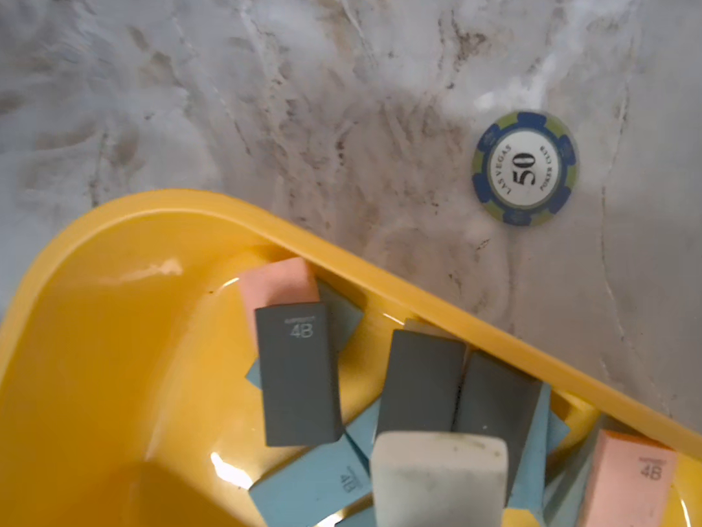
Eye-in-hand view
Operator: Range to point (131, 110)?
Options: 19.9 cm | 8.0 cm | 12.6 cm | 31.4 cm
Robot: 19.9 cm
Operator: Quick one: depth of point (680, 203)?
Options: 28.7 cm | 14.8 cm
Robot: 14.8 cm
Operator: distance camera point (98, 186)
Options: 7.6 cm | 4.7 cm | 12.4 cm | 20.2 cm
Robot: 20.2 cm
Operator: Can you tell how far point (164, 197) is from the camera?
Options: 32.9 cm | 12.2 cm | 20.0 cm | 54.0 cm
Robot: 12.2 cm
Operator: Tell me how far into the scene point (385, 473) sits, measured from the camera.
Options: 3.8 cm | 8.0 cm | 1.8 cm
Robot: 8.0 cm
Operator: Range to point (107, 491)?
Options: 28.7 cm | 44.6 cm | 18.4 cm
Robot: 18.4 cm
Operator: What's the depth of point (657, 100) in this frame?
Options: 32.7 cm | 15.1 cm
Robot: 15.1 cm
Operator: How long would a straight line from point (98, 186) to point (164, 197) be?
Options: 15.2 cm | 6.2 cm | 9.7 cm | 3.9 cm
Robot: 9.7 cm
